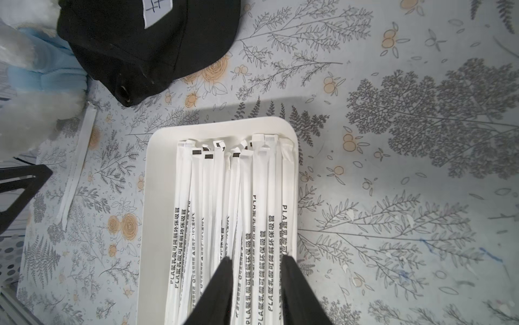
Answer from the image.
<question>How far must the end effector travel sideways and vertically to aim directly at the black cap? A rough figure will do.</question>
<answer>15cm left / 9cm up</answer>
<question>Distance from the jaw tips to the black cap along the approach axis? A rough figure will do.</question>
<answer>~19cm</answer>
<question>side-to-side offset of the white storage box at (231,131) from fingertips
A rough figure will do.</question>
<answer>3cm left</answer>
<question>The white storage box: how far above or below the gripper axis, as the wrist camera sees it? A rough figure will do.</question>
<answer>3cm up</answer>
